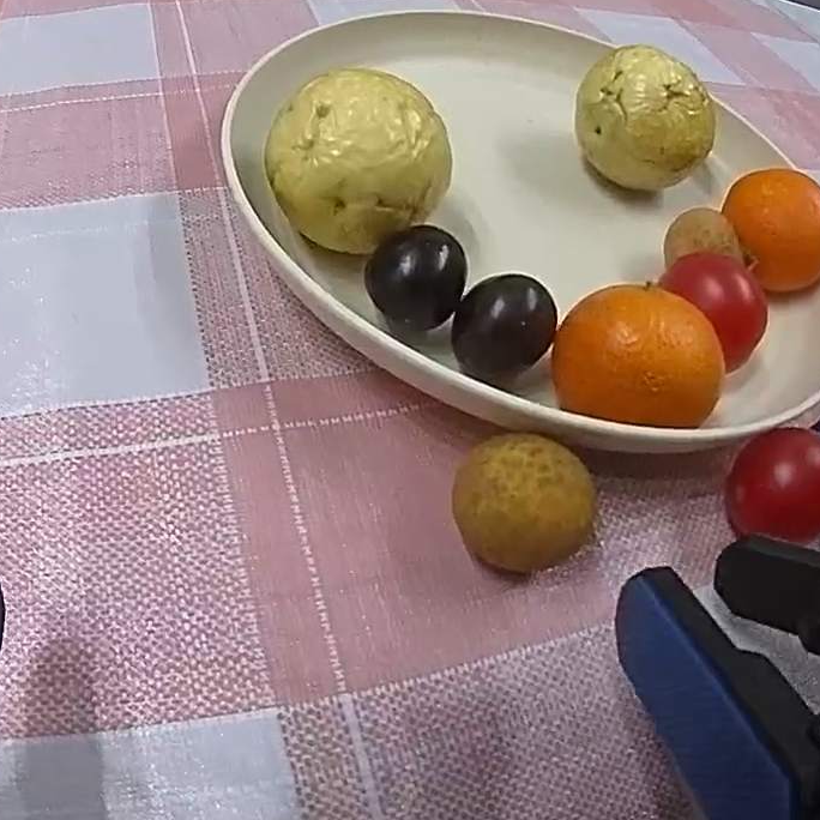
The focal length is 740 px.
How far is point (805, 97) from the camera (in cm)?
33.1
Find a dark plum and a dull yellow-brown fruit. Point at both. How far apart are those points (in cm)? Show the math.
Dark plum: at (418, 270), depth ≈ 16.3 cm
Dull yellow-brown fruit: at (524, 492), depth ≈ 13.0 cm
Gap in the image plane ≈ 4.6 cm
Depth gap = 16.3 − 13.0 = 3.3 cm
Total distance = √(gap in the image plane² + depth gap²) = √(4.6² + 3.3²) = 5.7 cm
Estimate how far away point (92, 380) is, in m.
0.17
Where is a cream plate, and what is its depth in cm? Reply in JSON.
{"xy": [524, 205], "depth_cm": 22.1}
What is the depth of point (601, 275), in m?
0.20
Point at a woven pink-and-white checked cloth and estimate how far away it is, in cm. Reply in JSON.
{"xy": [284, 795], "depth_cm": 11.3}
